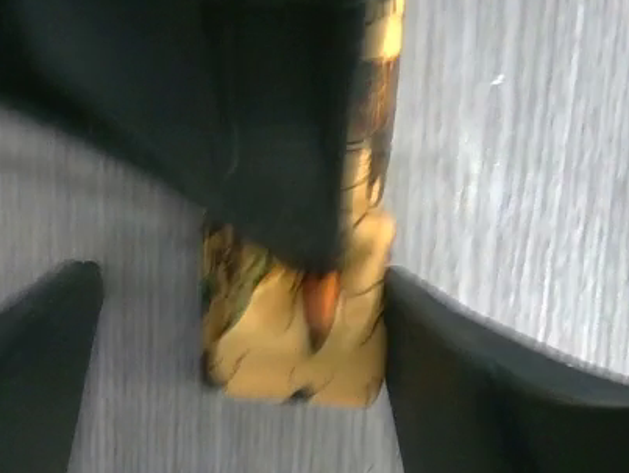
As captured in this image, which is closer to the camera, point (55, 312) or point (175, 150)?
point (175, 150)

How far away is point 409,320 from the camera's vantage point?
11.4cm

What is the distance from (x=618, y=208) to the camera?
0.160 m

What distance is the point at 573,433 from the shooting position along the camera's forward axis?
0.201 feet

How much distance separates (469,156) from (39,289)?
0.103m

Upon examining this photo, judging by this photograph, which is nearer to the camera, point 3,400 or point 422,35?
point 3,400

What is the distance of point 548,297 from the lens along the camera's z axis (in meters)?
0.162

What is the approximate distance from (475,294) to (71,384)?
98mm

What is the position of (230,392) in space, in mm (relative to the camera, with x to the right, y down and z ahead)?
(-18, 32, 129)

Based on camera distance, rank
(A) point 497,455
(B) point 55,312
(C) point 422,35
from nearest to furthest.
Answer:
(A) point 497,455 → (B) point 55,312 → (C) point 422,35

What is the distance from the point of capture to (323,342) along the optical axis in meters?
0.126

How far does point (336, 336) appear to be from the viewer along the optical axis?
126mm

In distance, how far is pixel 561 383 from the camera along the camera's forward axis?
0.081m

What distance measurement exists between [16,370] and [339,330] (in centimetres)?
6.2

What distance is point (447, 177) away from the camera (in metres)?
0.153

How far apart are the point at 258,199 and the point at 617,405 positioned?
2.04 inches

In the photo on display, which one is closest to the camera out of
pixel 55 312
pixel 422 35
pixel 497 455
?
pixel 497 455

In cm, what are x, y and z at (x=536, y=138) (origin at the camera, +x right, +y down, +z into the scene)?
(5.3, -2.4, 15.4)

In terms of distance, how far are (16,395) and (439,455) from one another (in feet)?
0.212

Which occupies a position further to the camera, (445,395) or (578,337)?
(578,337)

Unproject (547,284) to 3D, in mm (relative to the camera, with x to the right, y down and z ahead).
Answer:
(58, 12, 161)

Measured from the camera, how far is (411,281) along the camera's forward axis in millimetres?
131

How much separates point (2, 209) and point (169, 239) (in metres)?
0.041
